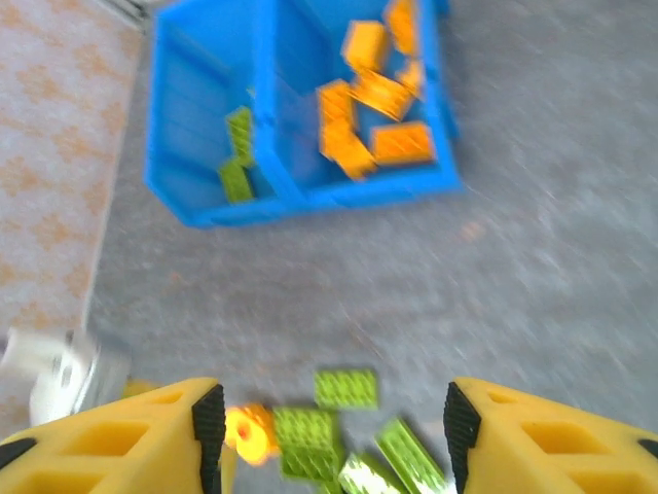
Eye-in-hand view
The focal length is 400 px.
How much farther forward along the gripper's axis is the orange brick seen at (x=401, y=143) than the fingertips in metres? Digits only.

0.319

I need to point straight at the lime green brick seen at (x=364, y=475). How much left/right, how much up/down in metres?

right 0.028 and down 0.273

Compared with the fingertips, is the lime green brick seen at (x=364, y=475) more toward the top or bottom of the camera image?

bottom

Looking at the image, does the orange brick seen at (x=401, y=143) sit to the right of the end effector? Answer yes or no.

yes

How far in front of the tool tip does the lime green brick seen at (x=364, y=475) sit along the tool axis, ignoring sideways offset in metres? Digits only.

0.163

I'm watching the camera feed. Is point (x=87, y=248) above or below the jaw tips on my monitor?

above

